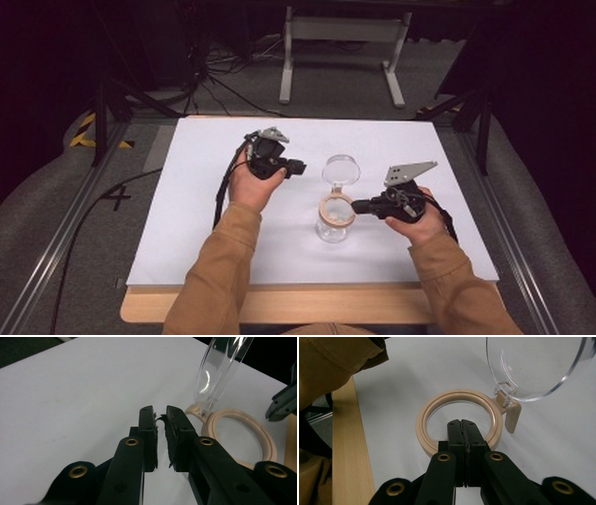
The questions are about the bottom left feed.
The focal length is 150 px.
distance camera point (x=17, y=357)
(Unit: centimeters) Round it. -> Around 129cm.
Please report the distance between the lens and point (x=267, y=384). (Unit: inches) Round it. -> Around 16in.
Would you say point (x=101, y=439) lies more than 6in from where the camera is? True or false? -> True.
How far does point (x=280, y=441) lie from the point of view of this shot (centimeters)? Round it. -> Around 30cm.
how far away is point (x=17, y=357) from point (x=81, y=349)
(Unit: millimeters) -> Around 1406mm.
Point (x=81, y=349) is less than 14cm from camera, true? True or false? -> False.
